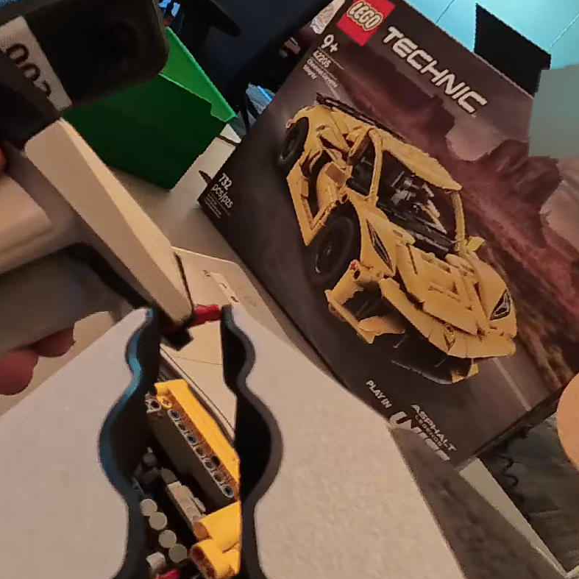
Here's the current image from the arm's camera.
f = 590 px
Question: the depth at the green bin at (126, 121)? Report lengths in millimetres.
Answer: ~565 mm

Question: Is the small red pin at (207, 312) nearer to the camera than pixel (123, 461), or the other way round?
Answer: pixel (123, 461)

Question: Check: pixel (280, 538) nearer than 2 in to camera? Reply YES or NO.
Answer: NO

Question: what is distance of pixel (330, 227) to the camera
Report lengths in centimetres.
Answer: ~58.1 cm

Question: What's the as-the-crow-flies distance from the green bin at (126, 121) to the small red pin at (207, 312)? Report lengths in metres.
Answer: ~0.462 m

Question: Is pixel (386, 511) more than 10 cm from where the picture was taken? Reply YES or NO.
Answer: NO

